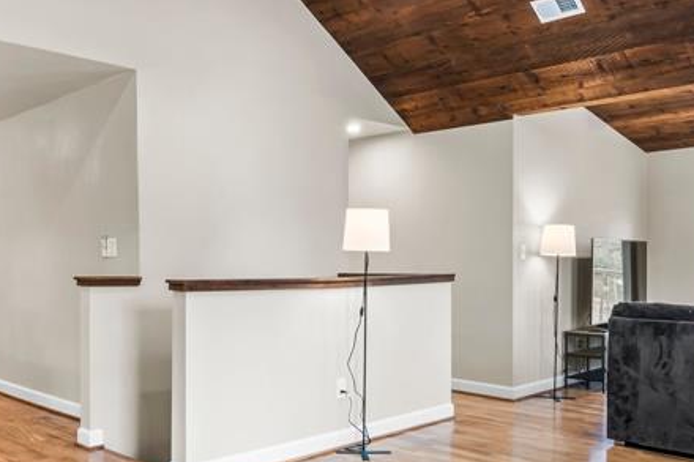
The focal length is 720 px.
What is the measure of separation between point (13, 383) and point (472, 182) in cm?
439

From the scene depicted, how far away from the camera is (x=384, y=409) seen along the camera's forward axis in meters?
4.78

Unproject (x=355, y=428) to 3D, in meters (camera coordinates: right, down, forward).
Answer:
(0.04, 1.27, 4.54)

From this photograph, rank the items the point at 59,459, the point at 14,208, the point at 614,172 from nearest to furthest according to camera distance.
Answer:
1. the point at 59,459
2. the point at 14,208
3. the point at 614,172

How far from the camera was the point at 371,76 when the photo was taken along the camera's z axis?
633 cm

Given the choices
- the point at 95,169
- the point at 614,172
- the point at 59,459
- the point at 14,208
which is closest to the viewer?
the point at 59,459

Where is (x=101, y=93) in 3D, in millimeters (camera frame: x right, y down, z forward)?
(-1702, -934, 4899)

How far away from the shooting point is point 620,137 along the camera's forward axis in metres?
8.24

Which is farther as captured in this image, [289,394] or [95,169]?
[95,169]

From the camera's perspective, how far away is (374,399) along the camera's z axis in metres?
4.70

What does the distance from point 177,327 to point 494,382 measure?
3.54 m

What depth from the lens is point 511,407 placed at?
19.3 ft

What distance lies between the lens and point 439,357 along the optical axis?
5.24 m

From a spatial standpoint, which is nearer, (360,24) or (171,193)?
(171,193)

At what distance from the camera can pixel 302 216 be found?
18.5ft

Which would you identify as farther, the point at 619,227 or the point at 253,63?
the point at 619,227

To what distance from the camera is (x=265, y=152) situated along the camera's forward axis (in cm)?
541

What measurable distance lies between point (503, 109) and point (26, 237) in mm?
4121

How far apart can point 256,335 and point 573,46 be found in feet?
10.1

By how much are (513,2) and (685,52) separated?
1192 millimetres

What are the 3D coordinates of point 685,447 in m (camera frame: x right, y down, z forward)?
(2.01, 1.31, 4.42)

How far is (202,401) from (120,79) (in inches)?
89.5

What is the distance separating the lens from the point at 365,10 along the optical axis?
18.3 feet
